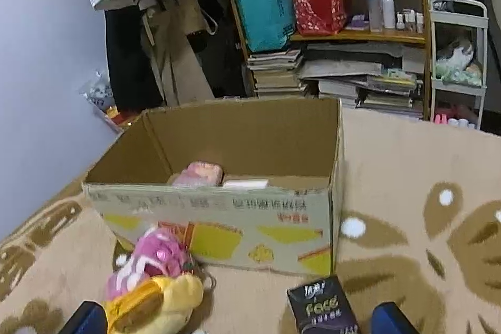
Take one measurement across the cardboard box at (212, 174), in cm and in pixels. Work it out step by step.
Real size ≈ 18.1 cm
Edges: (207, 263), (218, 100)
Size in pixels = √((218 − 207)² + (263 − 100)²) = 163 px
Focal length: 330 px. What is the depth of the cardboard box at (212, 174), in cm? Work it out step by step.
Distance = focal length × real size / size in pixels = 330 × 18.1 / 163 = 36.6 cm
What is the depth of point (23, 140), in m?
1.067
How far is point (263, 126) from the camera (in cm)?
35.8
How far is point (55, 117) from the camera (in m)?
1.150
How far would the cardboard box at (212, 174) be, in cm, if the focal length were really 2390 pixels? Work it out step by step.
Distance = focal length × real size / size in pixels = 2390 × 18.1 / 163 = 265.4 cm
